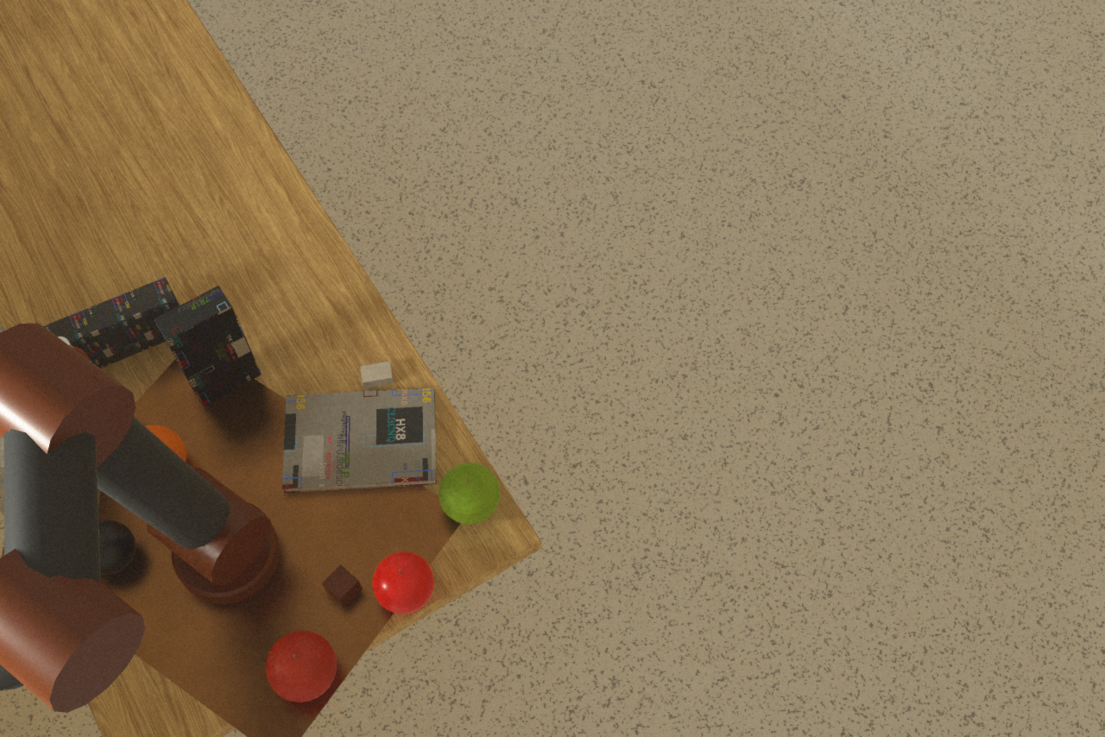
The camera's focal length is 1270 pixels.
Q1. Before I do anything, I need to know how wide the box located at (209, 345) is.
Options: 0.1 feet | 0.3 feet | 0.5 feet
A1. 0.3 feet

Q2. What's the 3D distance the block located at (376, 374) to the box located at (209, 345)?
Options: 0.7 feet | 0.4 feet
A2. 0.7 feet

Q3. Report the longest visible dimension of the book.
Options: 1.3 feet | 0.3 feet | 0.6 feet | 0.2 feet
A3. 0.6 feet

